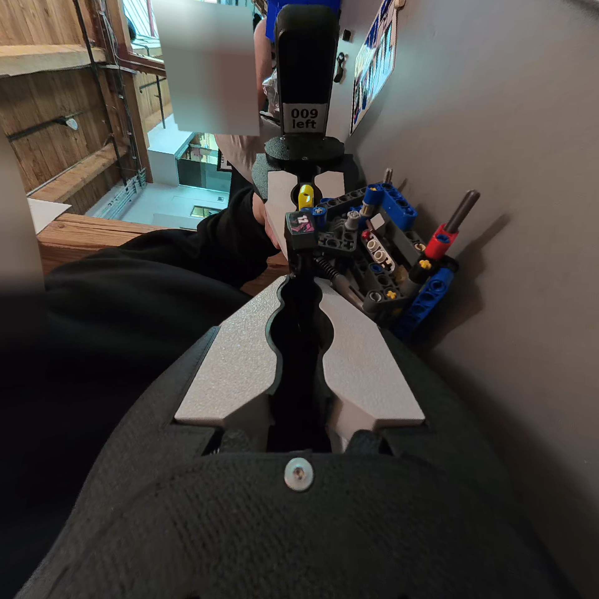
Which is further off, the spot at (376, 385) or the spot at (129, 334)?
spot at (129, 334)
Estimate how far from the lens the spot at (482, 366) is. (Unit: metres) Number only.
0.097
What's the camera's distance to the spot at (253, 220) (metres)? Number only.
0.341
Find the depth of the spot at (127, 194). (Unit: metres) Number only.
4.243
